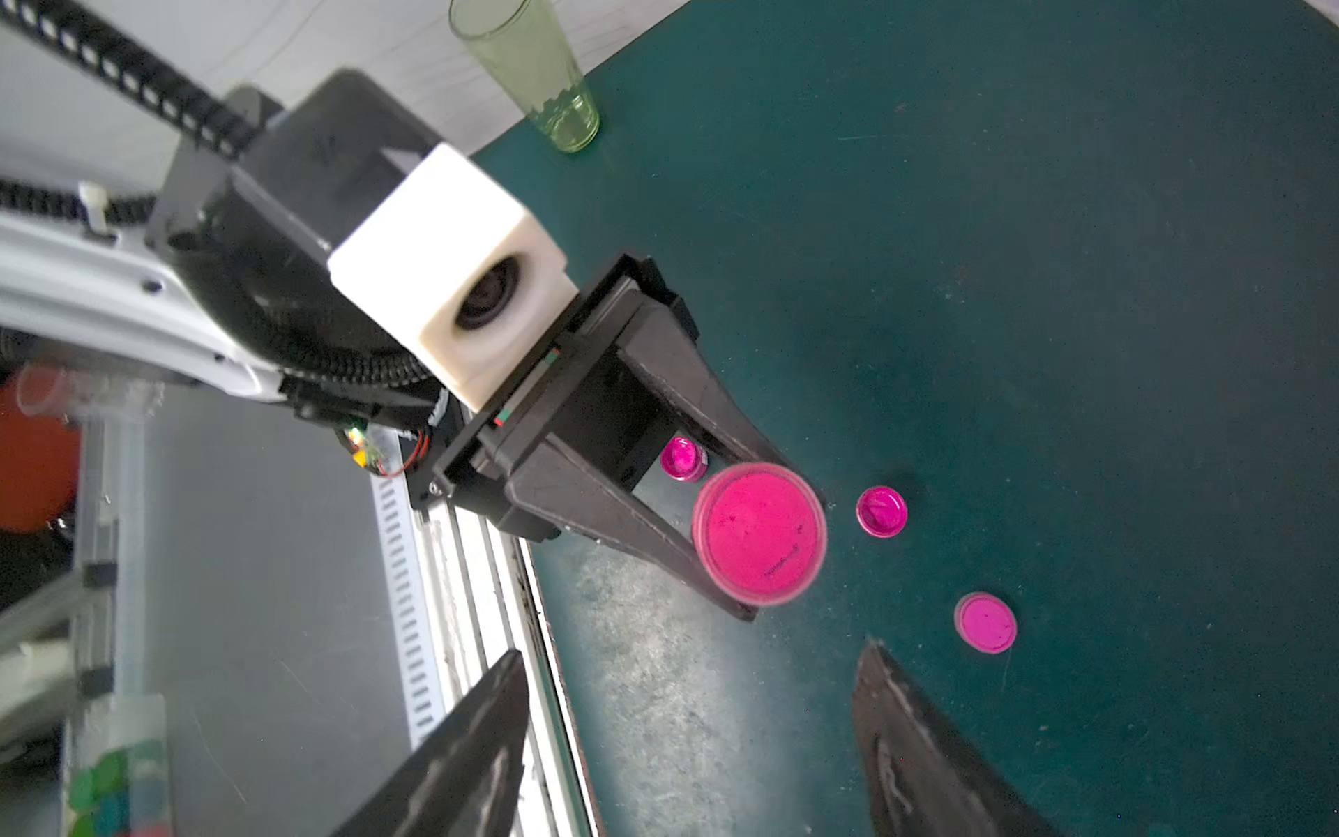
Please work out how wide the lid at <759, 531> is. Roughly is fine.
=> 0.03 meters
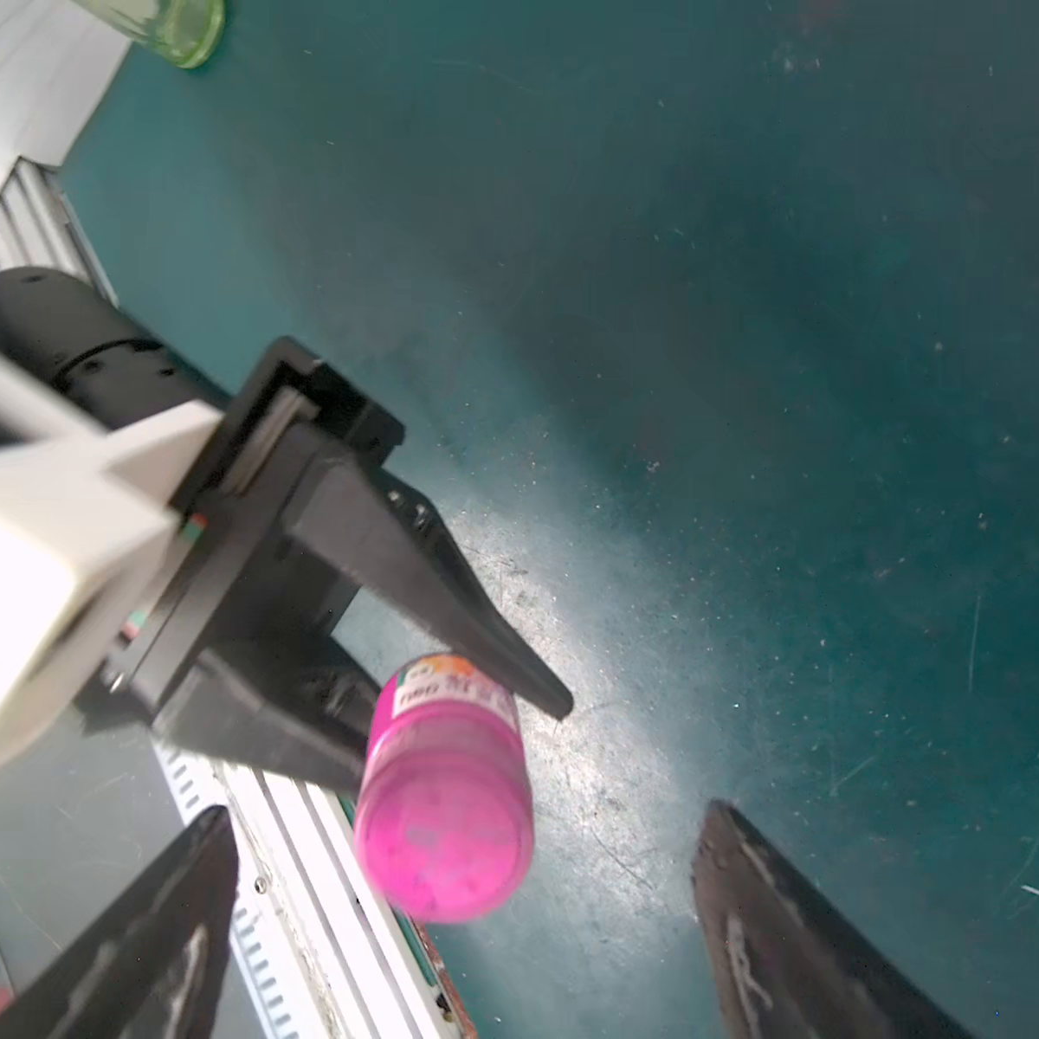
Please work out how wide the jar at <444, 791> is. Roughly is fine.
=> 0.03 meters
